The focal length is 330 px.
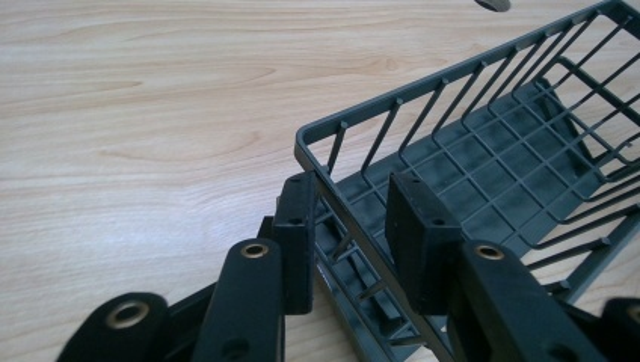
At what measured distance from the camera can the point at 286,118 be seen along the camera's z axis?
242 millimetres

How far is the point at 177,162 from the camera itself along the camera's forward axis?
210 millimetres

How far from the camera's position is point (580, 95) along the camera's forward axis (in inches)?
12.42

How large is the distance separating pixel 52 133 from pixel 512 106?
0.327 m

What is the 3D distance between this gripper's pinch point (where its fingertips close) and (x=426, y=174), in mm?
121

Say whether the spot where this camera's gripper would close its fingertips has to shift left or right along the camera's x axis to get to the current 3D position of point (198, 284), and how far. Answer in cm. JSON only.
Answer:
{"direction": "left", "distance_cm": 7.5}

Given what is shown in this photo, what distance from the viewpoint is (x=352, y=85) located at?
270 millimetres

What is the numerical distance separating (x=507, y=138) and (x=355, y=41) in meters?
0.154

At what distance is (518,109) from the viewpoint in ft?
0.823

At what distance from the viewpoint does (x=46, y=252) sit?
0.171m

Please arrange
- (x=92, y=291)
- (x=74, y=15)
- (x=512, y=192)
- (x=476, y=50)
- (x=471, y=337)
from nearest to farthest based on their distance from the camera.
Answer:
(x=471, y=337) < (x=92, y=291) < (x=512, y=192) < (x=74, y=15) < (x=476, y=50)

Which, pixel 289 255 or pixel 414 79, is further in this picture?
pixel 414 79

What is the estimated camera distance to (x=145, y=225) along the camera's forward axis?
18.7 centimetres

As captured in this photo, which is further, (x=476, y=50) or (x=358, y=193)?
(x=476, y=50)

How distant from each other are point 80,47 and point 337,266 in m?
0.246

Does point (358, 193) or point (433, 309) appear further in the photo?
point (358, 193)

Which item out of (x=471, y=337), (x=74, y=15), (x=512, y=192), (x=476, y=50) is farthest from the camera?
(x=476, y=50)

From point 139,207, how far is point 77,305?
0.187 feet

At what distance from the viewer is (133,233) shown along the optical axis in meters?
0.184

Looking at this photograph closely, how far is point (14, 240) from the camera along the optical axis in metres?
0.171

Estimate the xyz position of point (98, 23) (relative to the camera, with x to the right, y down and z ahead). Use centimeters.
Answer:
(-17.5, -12.5, 25.6)

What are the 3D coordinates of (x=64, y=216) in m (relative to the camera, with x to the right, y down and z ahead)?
(-0.143, 0.020, 0.182)

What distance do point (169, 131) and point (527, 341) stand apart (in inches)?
8.82

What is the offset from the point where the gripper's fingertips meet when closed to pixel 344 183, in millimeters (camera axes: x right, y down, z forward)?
(6, -6, 95)

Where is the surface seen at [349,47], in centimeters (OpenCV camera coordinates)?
(2.6, -12.0, 29.3)

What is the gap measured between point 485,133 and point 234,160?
7.16 inches

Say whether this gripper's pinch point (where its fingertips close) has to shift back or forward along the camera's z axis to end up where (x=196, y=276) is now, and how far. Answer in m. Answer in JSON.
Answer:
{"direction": "forward", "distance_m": 0.065}
